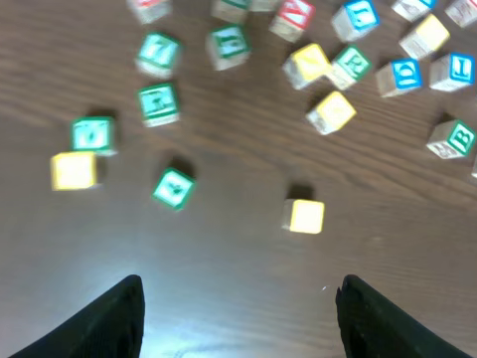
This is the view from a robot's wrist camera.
<question>Checking alignment with the green-framed cube near (175, 187): does the arm go left or right?</question>
<answer>left</answer>
<question>Compute the lateral displacement of the yellow-faced cube near (74, 168) from the center of the fingertips. Use cm. Roughly is fine. Number only. Count right as positive.</question>
<answer>-14</answer>
<question>With 10 centimetres more along my pointing direction, would I still be short of the yellow-faced cube near (74, 168)?</question>
<answer>yep</answer>
